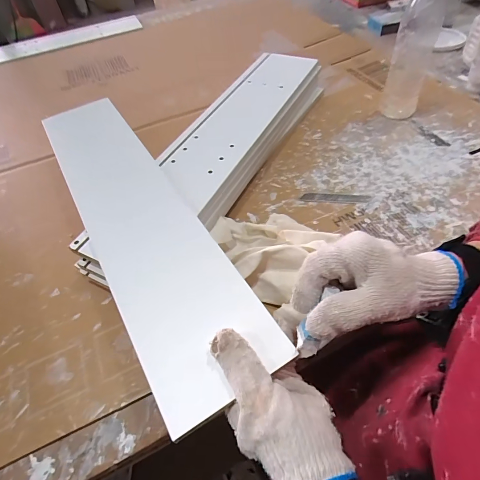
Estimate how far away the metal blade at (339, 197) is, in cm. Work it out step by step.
Edges: (301, 197), (370, 200)
Real size: about 10.5 cm
Size in the image = sqrt((370 - 301)^2 + (200 - 197)^2) = 69 px
Focal length: about 320 px
Distance from the camera = focal length * real size / size in the image = 320 * 10.5 / 69 = 48.7 cm
